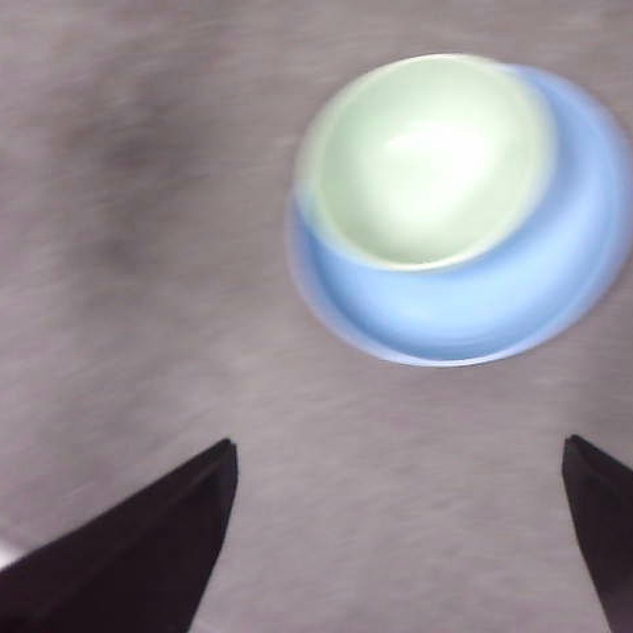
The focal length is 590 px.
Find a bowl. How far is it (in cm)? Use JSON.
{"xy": [423, 158], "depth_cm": 40.3}
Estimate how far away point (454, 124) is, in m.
0.391
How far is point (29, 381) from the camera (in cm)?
39.8
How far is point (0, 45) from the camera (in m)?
0.504
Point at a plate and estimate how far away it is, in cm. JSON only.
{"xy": [520, 297], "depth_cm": 35.9}
